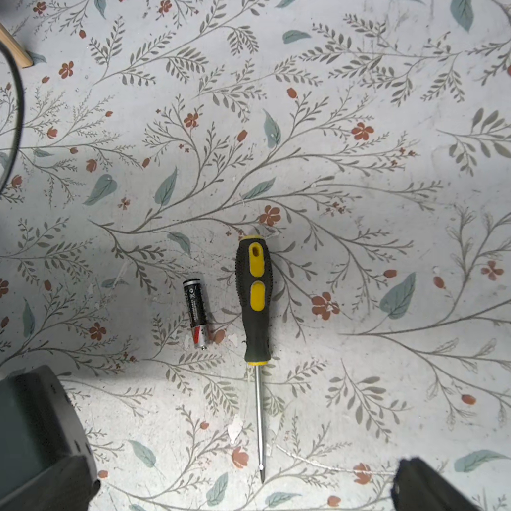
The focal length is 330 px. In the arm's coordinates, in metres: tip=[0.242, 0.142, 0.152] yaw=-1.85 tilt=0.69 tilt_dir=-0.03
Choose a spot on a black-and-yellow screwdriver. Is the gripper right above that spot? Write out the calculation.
Black-and-yellow screwdriver: at (254, 268)
Going straight down, the gripper lands at: (288, 406)
Error right in the picture: about -0.019 m
Error up in the picture: about 0.086 m
Picture right, in the arm's axes = (cos(yaw), sin(yaw)) = (cos(-1.85), sin(-1.85)) = (-0.276, -0.961)
Picture up, in the arm's axes = (-sin(yaw), cos(yaw)) = (0.961, -0.276)
Move = error right * picture right + error up * picture up = -0.019 * (-0.276, -0.961) + 0.086 * (0.961, -0.276) = (0.088, -0.005) m
Target = tip + move = (0.242, 0.142) + (0.088, -0.005) = (0.330, 0.137) m
Distance to move = sqrt(0.088^2 + (-0.005)^2) = 0.088 m
Lined up (within 0.02 m)? 0.088 >= 0.02, so no
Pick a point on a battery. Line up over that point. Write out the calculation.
Battery: at (191, 286)
Going straight down, the gripper lands at: (288, 406)
Error right in the picture: about -0.068 m
Error up in the picture: about 0.079 m
Picture right, in the arm's axes = (cos(yaw), sin(yaw)) = (cos(-1.85), sin(-1.85)) = (-0.276, -0.961)
Picture up, in the arm's axes = (-sin(yaw), cos(yaw)) = (0.961, -0.276)
Move = error right * picture right + error up * picture up = -0.068 * (-0.276, -0.961) + 0.079 * (0.961, -0.276) = (0.095, 0.044) m
Target = tip + move = (0.242, 0.142) + (0.095, 0.044) = (0.337, 0.186) m
Distance to move = sqrt(0.095^2 + 0.044^2) = 0.105 m
Lined up before moving (within 0.02 m)? 0.105 >= 0.02, so no
